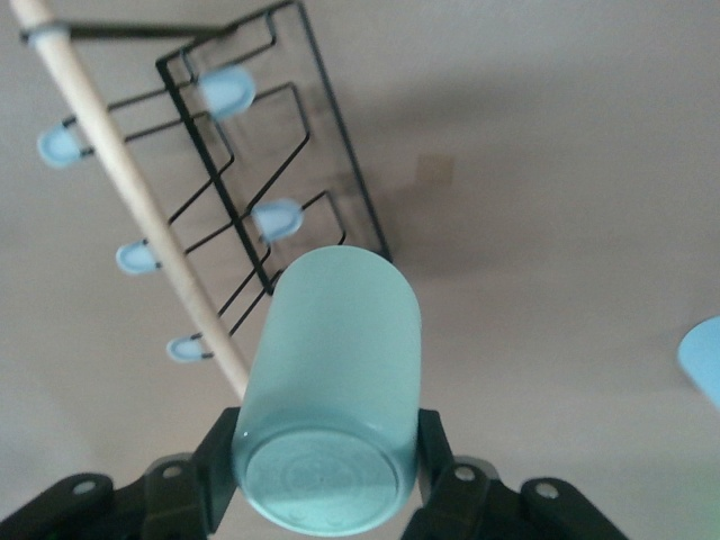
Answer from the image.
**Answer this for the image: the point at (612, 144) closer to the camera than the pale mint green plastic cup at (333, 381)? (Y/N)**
N.

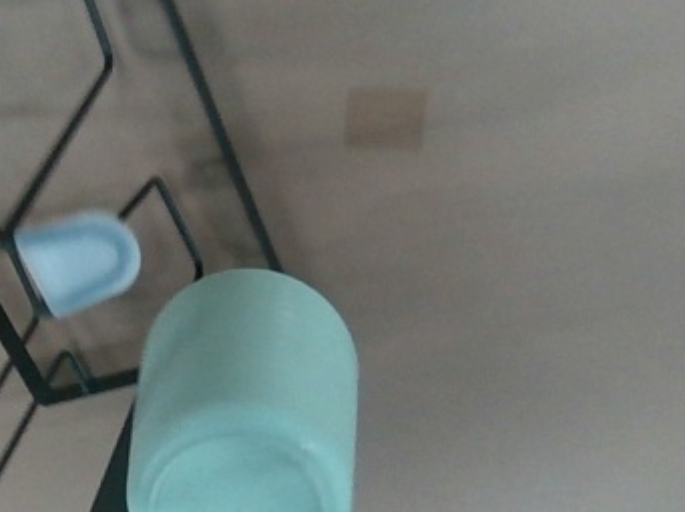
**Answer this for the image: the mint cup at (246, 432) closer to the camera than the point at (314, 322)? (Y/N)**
Y.

